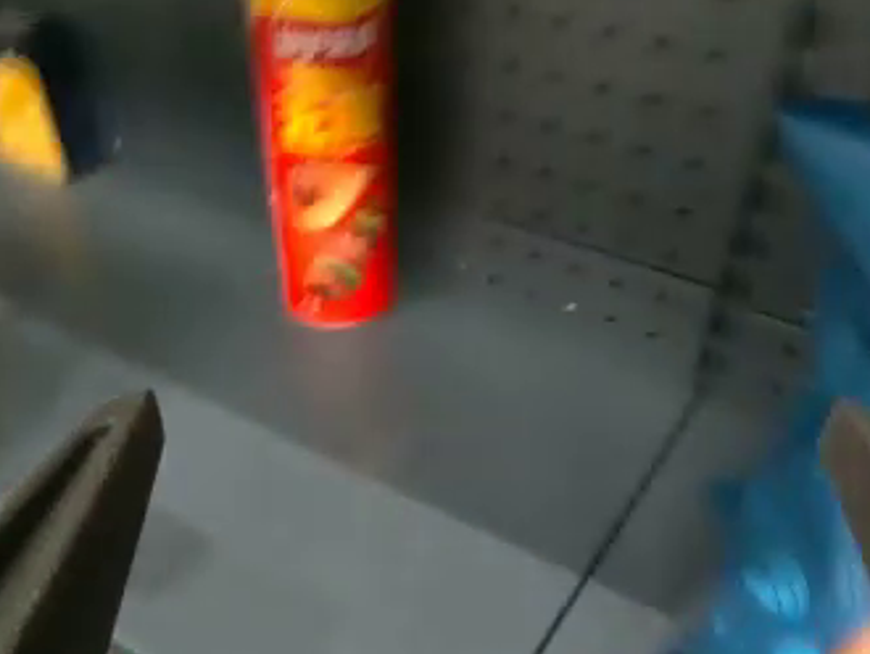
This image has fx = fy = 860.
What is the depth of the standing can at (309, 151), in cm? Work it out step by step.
Physical size ≈ 6.5 cm
Opposite edges: (264, 152), (393, 150)
Apparent size = √((393 - 264)² + (152 - 150)²) = 129 px
Distance from the camera = focal length × physical size / apparent size = 860 × 6.5 / 129 = 43.3 cm
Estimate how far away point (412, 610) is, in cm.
35.9
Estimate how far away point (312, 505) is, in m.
0.39
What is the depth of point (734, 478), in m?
0.39
